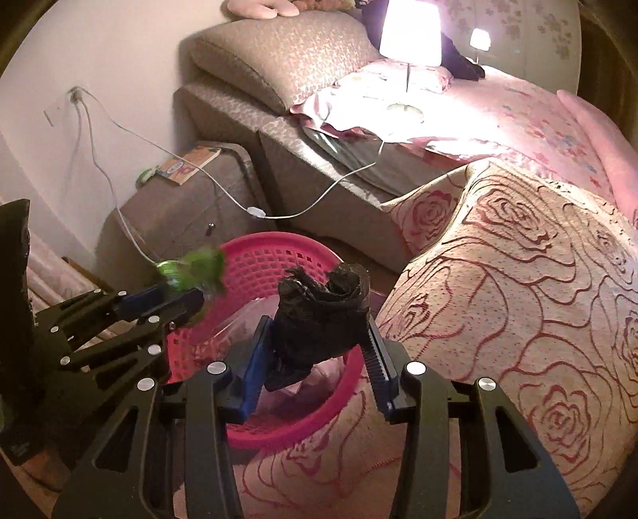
lens-to-pixel (299,255) distance: 255 millimeters
distance camera to pixel (108,230): 683 millimeters
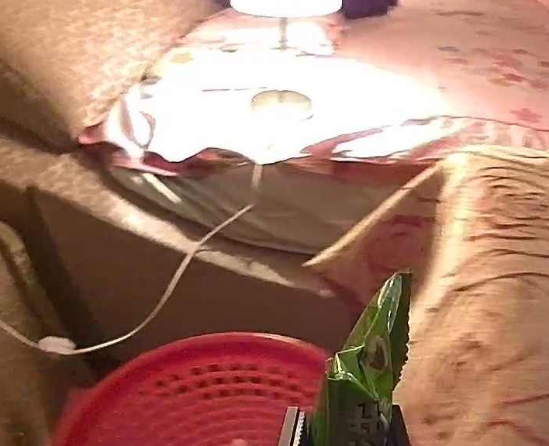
lens-to-pixel (424,185) distance: 354 millimeters
distance camera to pixel (515,157): 314 millimeters
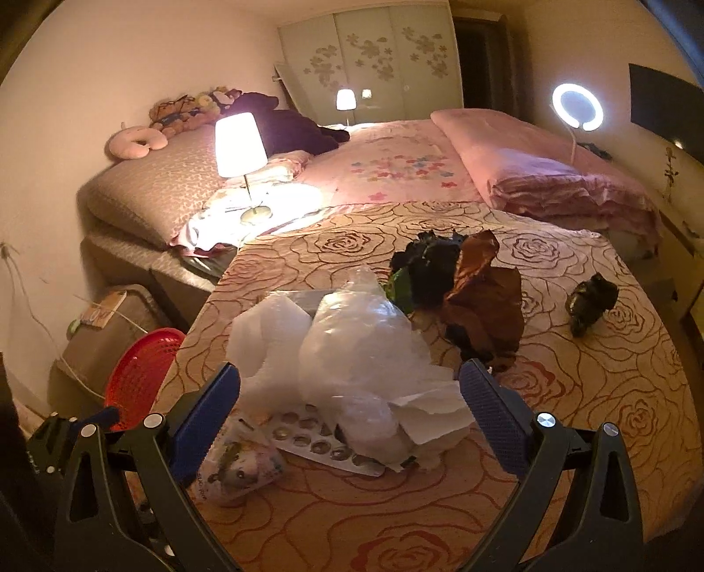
lens-to-pixel (390,97) distance: 2785 millimeters
distance camera to pixel (386,133): 1608 millimeters
